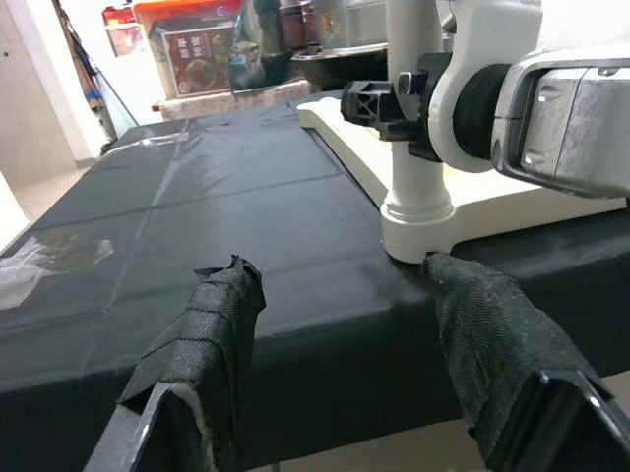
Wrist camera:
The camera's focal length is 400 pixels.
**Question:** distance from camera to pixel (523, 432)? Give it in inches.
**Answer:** 2.5 inches

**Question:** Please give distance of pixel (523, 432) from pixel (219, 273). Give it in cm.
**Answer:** 6.7 centimeters

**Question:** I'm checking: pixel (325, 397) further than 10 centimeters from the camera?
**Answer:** yes

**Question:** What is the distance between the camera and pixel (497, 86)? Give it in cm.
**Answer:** 16.4 centimeters

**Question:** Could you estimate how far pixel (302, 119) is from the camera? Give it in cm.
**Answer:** 70.9 centimeters

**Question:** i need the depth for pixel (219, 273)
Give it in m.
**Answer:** 0.092 meters

